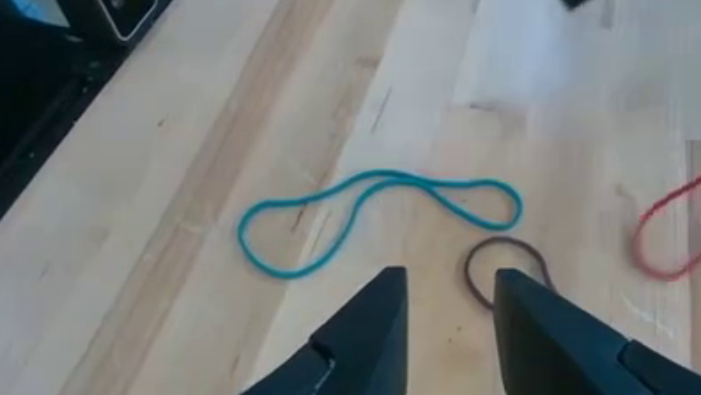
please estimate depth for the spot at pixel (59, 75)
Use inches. Looks like 13.2in.
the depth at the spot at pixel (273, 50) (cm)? Estimated at 34.6cm.
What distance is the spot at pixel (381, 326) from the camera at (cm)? About 7.9cm from the camera.
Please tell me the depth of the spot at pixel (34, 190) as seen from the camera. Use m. About 0.294m.
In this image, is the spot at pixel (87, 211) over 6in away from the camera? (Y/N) Y
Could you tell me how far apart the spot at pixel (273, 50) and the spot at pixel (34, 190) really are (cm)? roughly 14.5cm
